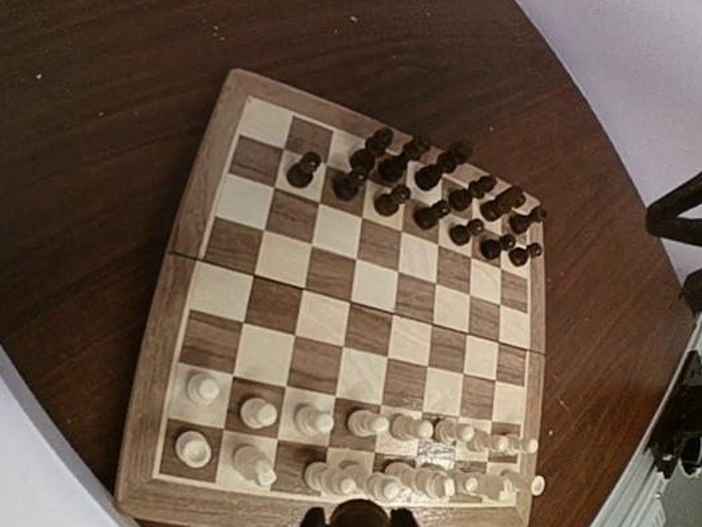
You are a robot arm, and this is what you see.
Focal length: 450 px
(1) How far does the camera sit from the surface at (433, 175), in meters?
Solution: About 0.313 meters.
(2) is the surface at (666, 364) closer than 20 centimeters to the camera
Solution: no
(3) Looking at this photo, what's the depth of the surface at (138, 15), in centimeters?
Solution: Looks like 29.6 centimeters.
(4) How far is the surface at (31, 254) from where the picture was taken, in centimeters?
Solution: 22.2 centimeters or so.
